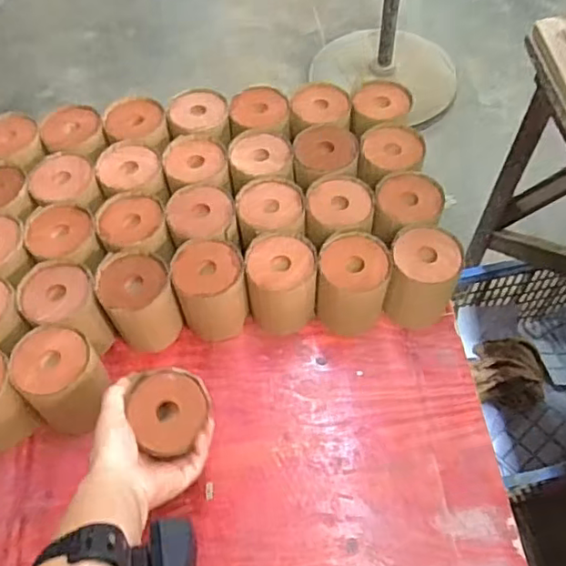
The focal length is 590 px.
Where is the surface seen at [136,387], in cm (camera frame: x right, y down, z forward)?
(-14.5, 10.3, 58.1)

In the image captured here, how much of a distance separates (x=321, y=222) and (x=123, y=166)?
26.6cm

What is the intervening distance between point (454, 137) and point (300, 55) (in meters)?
0.554

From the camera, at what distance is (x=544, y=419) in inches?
41.72

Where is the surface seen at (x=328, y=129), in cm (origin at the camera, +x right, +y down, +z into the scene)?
(5.9, -20.2, 77.3)

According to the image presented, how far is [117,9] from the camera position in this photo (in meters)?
1.898

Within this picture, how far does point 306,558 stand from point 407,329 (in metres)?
0.292

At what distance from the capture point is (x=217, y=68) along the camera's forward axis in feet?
5.280

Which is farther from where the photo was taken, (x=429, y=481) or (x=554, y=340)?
(x=554, y=340)

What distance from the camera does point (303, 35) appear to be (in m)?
1.723

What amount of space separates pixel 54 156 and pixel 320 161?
13.68 inches

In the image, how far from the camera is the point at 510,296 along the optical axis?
1.086 m

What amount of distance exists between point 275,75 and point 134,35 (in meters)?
0.505

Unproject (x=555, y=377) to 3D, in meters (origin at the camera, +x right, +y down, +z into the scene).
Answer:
(0.497, 0.172, 1.072)

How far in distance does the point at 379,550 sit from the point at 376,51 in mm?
1292

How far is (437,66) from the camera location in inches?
57.54

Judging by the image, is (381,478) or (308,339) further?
(308,339)

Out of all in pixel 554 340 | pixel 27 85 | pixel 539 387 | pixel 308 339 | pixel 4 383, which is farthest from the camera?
pixel 27 85

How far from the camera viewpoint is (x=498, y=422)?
3.551 feet

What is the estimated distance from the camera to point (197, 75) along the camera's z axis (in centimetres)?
164.3

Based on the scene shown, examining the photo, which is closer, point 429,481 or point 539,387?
point 429,481

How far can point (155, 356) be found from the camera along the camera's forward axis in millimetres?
745

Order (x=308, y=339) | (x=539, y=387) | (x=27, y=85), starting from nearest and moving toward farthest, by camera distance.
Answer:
(x=308, y=339)
(x=539, y=387)
(x=27, y=85)
